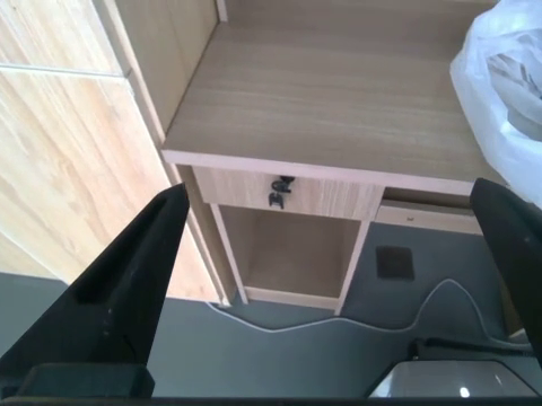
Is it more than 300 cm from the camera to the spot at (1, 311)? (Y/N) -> N
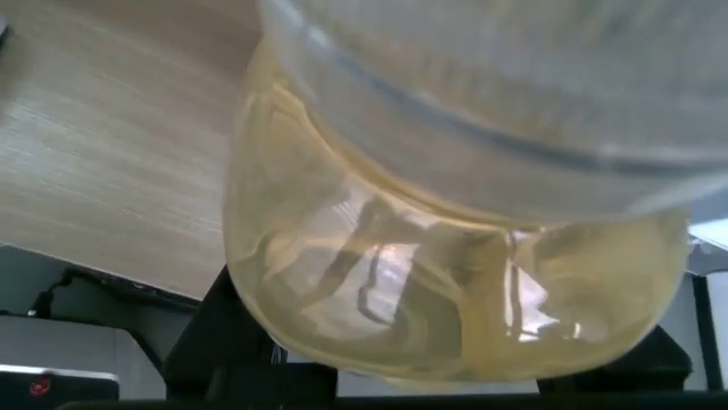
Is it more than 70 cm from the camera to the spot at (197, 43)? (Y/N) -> N
